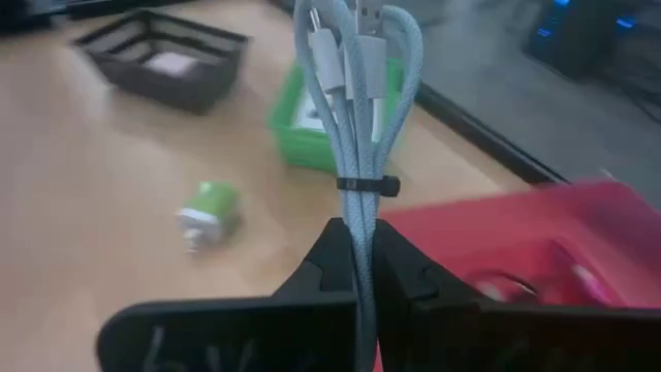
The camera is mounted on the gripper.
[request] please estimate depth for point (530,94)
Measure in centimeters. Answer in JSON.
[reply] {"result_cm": 221.3}
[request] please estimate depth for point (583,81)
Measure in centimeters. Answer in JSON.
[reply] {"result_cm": 242.6}
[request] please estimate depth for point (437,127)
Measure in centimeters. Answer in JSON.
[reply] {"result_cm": 41.0}
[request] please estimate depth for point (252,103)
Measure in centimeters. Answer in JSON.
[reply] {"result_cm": 40.1}
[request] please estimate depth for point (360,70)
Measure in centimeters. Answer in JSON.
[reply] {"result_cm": 9.7}
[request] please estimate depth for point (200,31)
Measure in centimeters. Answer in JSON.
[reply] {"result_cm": 40.6}
